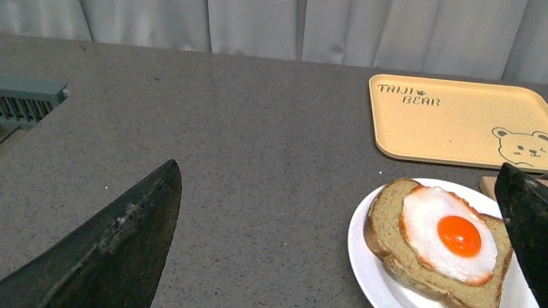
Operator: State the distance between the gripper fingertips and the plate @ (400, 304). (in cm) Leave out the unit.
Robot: 29.0
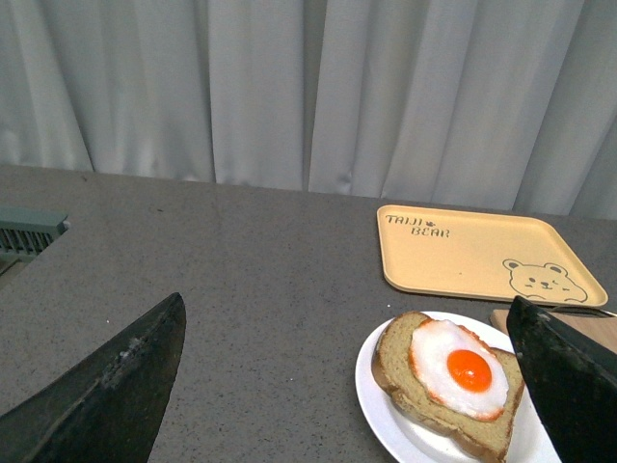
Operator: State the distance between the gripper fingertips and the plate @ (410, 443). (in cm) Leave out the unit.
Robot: 28.8
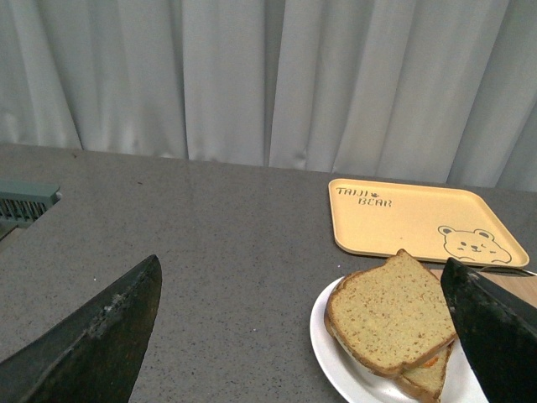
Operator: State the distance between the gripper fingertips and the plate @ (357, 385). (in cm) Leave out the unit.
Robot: 28.3
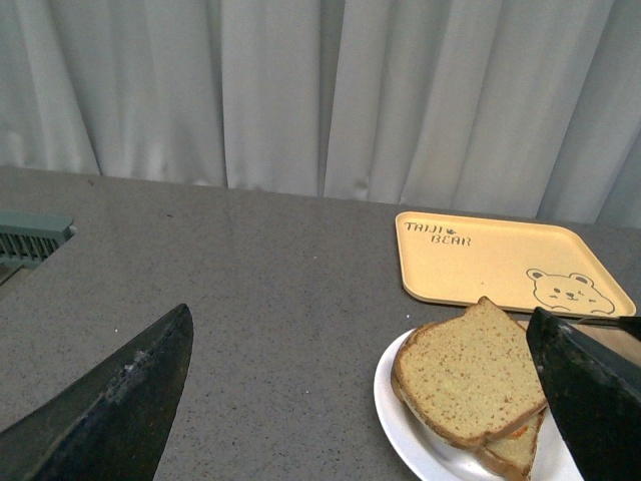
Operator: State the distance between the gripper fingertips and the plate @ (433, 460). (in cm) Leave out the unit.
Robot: 28.3
